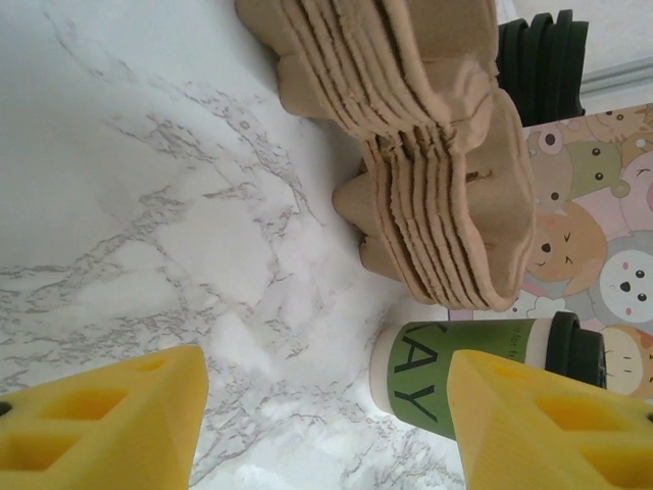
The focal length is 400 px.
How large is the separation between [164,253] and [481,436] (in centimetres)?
12.2

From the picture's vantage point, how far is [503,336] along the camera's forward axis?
214 millimetres

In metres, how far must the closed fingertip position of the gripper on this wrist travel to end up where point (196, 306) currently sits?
0.08

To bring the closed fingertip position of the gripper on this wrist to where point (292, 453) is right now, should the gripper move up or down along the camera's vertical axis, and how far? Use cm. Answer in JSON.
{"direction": "down", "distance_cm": 7.6}

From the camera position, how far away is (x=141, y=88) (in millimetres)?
145

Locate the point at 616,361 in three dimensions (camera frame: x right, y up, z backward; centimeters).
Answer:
(21.1, -8.6, -28.6)

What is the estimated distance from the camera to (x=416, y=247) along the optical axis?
187 mm

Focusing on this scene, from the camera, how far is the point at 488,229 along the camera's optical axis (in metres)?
0.25

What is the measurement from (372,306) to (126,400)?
0.21 meters

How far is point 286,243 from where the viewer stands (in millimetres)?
202

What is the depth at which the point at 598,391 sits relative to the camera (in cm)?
7.1

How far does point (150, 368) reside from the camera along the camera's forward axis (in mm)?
80

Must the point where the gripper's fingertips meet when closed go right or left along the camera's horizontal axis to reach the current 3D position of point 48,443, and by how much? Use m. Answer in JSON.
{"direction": "left", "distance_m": 0.042}

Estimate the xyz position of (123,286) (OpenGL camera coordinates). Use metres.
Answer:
(-0.070, -0.015, -0.138)

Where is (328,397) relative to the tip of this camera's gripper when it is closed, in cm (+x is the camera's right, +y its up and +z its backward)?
(0.1, -5.7, -12.9)

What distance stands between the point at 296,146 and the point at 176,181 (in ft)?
0.25

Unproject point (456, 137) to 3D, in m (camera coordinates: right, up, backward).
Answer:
(0.054, 0.044, -0.165)

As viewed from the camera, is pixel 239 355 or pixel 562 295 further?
pixel 562 295

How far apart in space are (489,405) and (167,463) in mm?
61

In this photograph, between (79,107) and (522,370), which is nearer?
(522,370)

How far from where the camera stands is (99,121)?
0.437 ft

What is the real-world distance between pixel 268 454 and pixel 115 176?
141 millimetres

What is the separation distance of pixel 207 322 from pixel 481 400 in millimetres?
117

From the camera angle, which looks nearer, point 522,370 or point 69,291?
point 522,370

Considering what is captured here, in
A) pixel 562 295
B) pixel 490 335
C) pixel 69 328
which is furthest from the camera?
pixel 562 295

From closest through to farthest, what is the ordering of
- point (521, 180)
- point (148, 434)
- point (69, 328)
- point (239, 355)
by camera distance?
point (148, 434) < point (69, 328) < point (239, 355) < point (521, 180)

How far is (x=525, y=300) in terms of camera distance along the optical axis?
31.9cm
